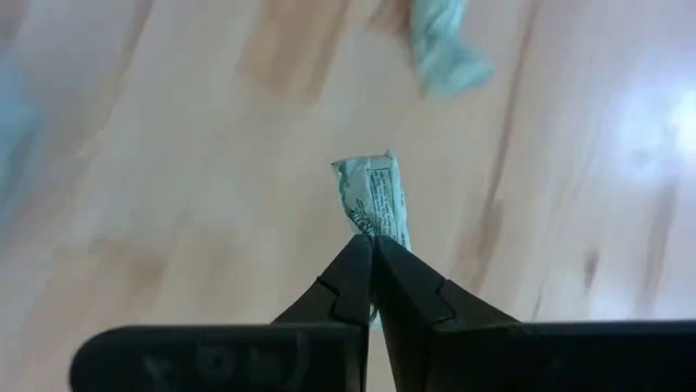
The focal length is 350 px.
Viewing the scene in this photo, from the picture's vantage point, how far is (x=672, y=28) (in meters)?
0.214

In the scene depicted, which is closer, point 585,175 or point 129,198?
point 129,198

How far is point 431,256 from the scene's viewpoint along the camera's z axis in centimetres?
17.7

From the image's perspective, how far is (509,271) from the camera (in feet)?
0.607

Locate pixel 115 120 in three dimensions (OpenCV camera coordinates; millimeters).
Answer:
(-100, -33, 154)

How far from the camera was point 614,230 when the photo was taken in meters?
0.199

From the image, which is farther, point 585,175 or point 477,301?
point 585,175

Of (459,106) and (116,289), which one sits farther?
(459,106)

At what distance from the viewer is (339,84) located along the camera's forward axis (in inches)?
6.83

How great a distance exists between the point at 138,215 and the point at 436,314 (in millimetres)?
141

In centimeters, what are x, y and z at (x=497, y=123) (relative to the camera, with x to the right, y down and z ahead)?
(8.1, -3.8, 18.8)

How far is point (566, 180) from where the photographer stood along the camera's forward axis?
0.638 ft

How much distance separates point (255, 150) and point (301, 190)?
2.8 centimetres

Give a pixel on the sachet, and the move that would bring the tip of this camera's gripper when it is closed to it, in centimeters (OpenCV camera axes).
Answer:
[380,231], offset (0.0, -0.7, 0.1)

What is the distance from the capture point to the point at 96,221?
0.150 m

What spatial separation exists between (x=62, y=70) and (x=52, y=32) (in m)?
0.017

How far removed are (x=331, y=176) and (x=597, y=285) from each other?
160mm

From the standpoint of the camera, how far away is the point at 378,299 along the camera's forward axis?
9.4cm
